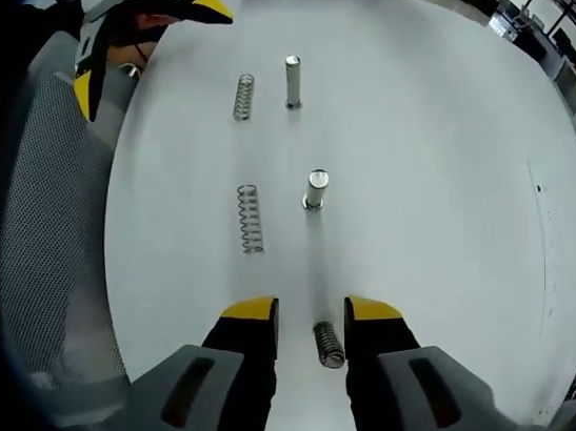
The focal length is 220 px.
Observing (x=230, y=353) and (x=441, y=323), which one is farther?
(x=441, y=323)

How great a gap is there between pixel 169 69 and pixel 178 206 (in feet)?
0.652

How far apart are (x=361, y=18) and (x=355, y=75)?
160 millimetres

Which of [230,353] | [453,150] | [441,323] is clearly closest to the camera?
[230,353]

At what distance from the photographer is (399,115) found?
0.639 ft

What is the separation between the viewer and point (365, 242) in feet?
0.565

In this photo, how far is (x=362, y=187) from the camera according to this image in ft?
0.594

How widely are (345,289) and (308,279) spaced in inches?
1.24

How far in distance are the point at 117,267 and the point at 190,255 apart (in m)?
0.095

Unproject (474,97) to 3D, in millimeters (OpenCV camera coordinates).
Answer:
(267, -168, 202)

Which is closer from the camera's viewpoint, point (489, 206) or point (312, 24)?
point (489, 206)

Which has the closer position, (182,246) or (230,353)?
(230,353)

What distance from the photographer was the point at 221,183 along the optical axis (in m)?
0.186

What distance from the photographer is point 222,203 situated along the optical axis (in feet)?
0.599

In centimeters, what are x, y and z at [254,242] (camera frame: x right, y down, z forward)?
(-2.7, 2.1, 17.5)

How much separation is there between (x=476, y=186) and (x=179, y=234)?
303 millimetres

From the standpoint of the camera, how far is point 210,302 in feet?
0.549

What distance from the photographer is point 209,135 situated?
0.642ft

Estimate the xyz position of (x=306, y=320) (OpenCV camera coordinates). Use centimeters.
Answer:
(1.4, 8.3, 16.3)

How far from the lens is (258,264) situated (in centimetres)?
17.2

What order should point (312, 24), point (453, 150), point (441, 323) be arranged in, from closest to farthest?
point (441, 323) → point (453, 150) → point (312, 24)

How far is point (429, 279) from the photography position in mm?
164

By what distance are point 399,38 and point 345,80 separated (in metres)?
0.158
